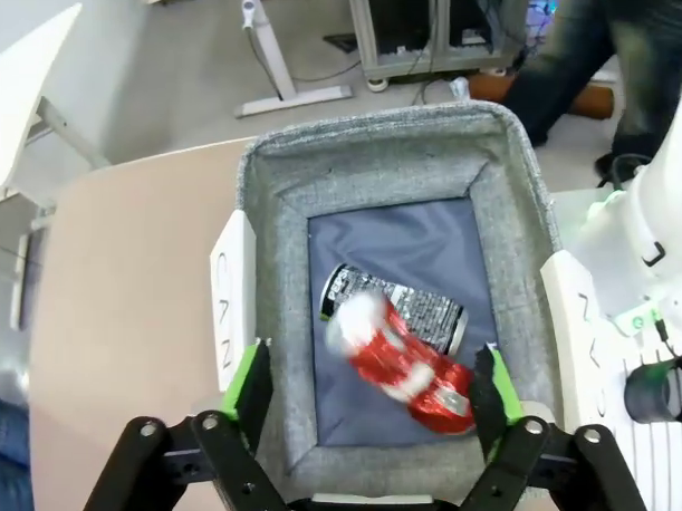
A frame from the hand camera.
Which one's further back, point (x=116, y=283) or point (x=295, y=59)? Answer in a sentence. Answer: I'd go with point (x=295, y=59).
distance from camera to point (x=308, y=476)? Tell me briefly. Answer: Around 26.4 cm.
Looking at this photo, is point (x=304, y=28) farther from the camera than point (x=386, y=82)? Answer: yes
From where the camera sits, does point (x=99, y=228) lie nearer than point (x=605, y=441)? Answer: no
